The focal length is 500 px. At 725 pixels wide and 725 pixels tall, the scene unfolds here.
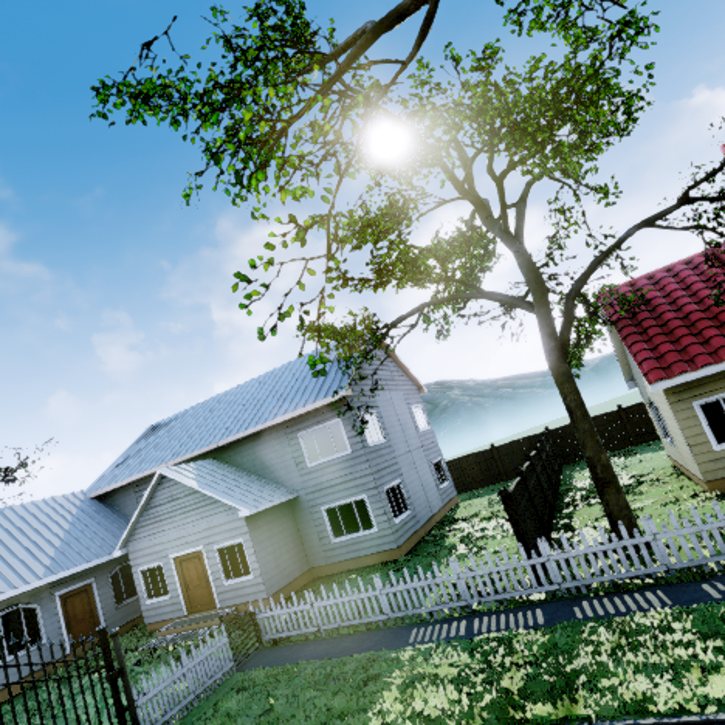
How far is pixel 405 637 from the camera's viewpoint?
1088 centimetres

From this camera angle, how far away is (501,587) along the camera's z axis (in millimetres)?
11013

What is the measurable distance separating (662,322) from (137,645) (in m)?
20.6

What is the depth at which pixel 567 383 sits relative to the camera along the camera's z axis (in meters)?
12.8

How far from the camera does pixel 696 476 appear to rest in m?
15.3

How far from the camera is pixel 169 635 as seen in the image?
1649cm

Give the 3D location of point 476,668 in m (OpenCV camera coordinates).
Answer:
(1.92, 5.28, 8.55)

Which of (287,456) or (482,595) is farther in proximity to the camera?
(287,456)

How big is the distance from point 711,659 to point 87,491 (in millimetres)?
24880

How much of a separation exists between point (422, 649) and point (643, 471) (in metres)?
13.8

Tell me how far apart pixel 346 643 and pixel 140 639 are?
424 inches

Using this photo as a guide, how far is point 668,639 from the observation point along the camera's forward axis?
7752 mm

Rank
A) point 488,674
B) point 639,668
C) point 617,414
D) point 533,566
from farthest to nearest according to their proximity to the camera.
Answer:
point 617,414 > point 533,566 > point 488,674 > point 639,668

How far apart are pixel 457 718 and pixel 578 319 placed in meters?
11.8

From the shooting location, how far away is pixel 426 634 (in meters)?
10.7

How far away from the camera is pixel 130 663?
14.5 m

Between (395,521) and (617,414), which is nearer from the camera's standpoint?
(395,521)

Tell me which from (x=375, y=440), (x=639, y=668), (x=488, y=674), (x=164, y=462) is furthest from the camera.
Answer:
(x=164, y=462)

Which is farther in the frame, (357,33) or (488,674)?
(357,33)

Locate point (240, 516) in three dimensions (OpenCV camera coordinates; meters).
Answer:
(-4.22, 5.31, 16.51)

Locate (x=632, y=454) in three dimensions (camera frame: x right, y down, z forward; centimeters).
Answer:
(1244, 437, 2408)

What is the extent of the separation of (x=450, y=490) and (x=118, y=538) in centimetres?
1624

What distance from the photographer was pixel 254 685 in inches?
421
